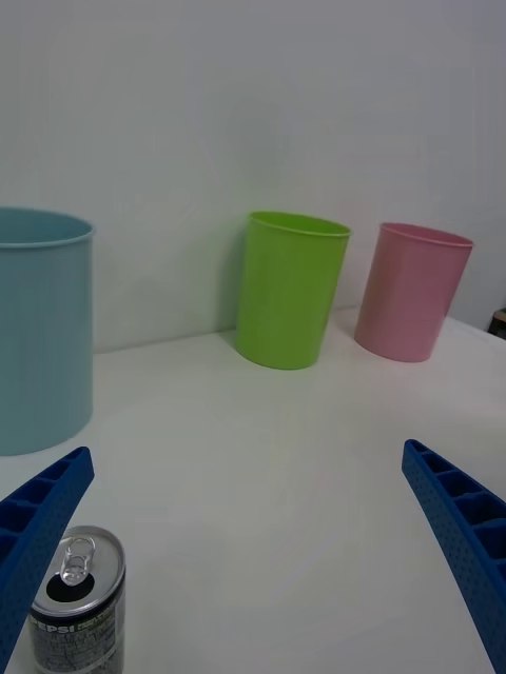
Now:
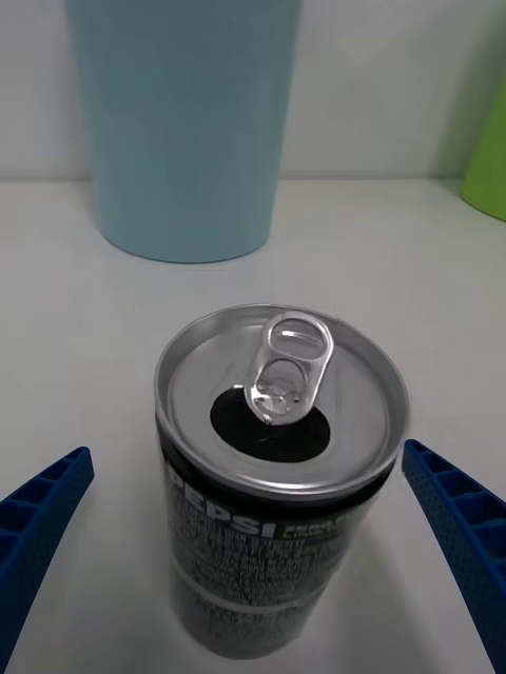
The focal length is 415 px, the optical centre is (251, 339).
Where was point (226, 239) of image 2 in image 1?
[56, 428]
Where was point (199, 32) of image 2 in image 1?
[22, 325]
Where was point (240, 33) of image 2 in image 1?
[50, 320]
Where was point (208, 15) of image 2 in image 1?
[27, 317]
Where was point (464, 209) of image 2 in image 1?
[235, 357]
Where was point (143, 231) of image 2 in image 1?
out of view
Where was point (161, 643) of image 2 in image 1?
out of view
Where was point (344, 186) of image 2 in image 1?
[149, 351]
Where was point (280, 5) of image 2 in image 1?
[74, 300]
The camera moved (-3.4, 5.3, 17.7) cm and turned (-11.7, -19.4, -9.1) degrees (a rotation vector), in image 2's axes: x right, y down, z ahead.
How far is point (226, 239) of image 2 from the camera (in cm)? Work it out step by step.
Same point in image 1: (56, 428)
Lens distortion: small
Corrected for the turn = (56, 428) rotated by (11.7, 19.4, 9.1) degrees = (207, 319)
Shift in y = 319 - 239 = 80 px
Pixels from centre = 319 - 339 = -20 px
Depth = (focal length * move down - pixels from centre * move ahead) / shift = (415 * 5.3 - (-20) * 17.7) / 80 = (2199.5 - (-354)) / 80 = 2553.5 / 80 = 31.9 cm
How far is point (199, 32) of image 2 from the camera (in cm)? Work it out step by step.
Same point in image 1: (22, 325)
Lens distortion: small
Corrected for the turn = (22, 325) rotated by (11.7, 19.4, 9.1) degrees = (188, 221)
Shift in y = 221 - 32 = 189 px
Pixels from centre = 221 - 339 = -118 px
Depth = (focal length * move down - pixels from centre * move ahead) / shift = (415 * 5.3 - (-118) * 17.7) / 189 = (2199.5 - (-2088.6)) / 189 = 4288.1 / 189 = 22.7 cm
